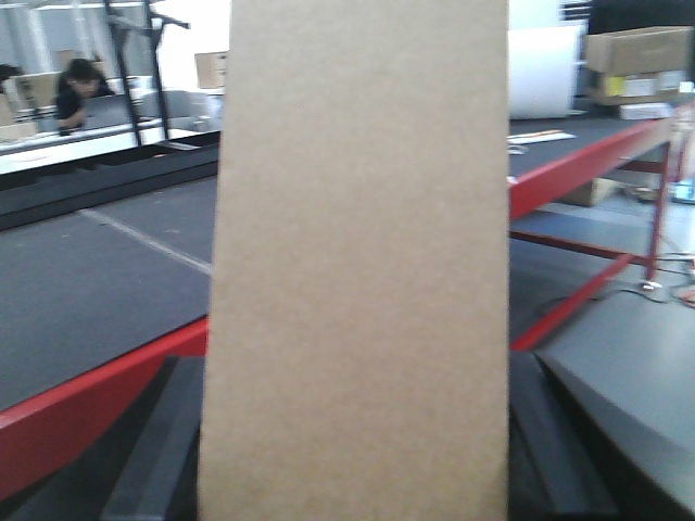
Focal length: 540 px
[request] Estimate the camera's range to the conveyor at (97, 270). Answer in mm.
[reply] Measured from the camera, the conveyor at (97, 270) is 1036 millimeters away.
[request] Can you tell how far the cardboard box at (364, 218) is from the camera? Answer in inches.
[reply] The cardboard box at (364, 218) lies at roughly 3.4 inches from the camera.
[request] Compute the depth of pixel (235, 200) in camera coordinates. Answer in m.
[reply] Pixel (235, 200) has a depth from the camera of 0.088 meters.
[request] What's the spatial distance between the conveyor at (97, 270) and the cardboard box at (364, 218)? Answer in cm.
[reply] The distance of the conveyor at (97, 270) from the cardboard box at (364, 218) is about 107.0 centimeters.
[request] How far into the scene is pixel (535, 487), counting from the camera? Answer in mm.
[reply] The z-distance from the camera to pixel (535, 487) is 73 millimeters.
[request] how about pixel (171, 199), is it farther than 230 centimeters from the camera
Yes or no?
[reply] No.
